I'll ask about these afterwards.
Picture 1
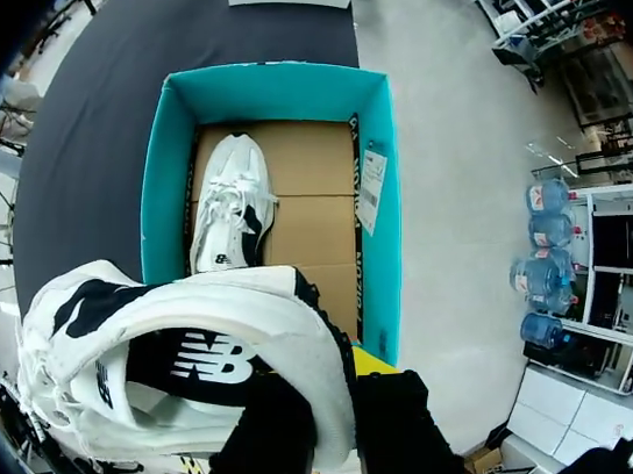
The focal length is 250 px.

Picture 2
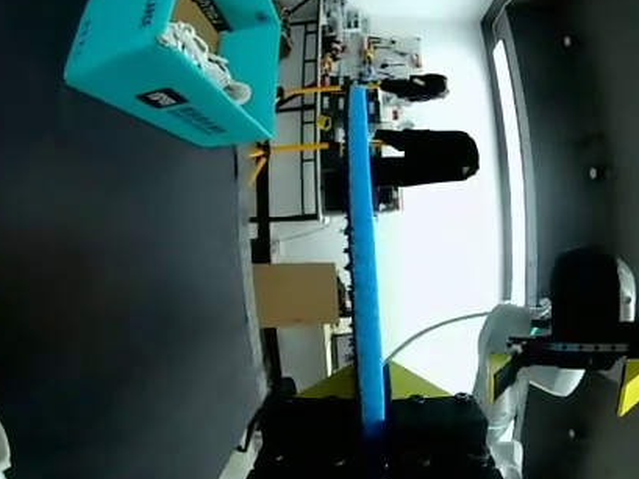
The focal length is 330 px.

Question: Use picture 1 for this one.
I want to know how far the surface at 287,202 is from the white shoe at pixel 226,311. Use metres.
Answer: roughly 0.325 m

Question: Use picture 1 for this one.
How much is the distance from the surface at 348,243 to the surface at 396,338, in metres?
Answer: It comes to 0.185 m.

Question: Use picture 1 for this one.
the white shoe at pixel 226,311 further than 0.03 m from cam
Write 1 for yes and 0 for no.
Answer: 1

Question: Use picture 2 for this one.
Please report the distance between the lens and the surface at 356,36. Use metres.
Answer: Around 3.069 m.

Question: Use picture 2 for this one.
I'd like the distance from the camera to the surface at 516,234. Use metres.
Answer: About 2.699 m from the camera.

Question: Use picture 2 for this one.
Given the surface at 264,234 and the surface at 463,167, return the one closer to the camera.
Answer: The surface at 463,167 sits closer.

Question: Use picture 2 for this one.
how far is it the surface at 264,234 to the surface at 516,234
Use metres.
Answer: approx 2.435 m

